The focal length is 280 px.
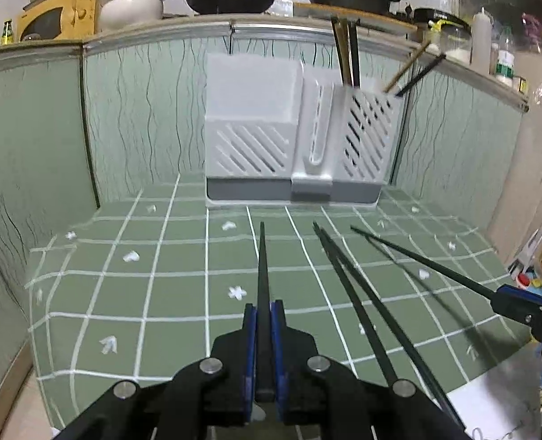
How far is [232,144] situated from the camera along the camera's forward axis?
0.978ft

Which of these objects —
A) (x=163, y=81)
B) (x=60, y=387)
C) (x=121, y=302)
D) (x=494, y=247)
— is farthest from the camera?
(x=163, y=81)

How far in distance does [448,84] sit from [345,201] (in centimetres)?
52.4

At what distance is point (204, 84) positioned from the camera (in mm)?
616

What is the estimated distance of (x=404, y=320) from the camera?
200 millimetres

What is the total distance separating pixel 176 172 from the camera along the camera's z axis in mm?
738

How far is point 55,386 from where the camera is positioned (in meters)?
0.117

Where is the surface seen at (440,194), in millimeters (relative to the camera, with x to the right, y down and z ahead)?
(495, -86, 694)

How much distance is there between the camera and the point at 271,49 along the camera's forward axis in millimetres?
567

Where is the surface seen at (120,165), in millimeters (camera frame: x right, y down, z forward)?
(-450, -173, 730)

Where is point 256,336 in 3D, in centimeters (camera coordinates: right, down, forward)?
(-0.5, 4.2, 9.4)

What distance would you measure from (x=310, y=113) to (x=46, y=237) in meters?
0.711

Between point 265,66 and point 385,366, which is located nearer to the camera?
point 385,366

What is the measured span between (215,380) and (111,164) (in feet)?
2.760

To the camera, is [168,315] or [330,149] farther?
[330,149]

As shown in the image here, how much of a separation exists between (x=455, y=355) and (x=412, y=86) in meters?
0.303

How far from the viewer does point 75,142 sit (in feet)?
2.110

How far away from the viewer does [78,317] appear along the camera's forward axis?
16.6 cm

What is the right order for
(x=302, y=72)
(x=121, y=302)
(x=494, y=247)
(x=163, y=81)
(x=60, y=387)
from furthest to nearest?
(x=163, y=81) → (x=494, y=247) → (x=302, y=72) → (x=121, y=302) → (x=60, y=387)

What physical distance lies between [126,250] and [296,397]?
0.237 meters

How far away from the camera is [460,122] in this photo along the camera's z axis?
1.920ft

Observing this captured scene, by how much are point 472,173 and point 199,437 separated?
2.913ft

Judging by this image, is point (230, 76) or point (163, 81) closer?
point (230, 76)
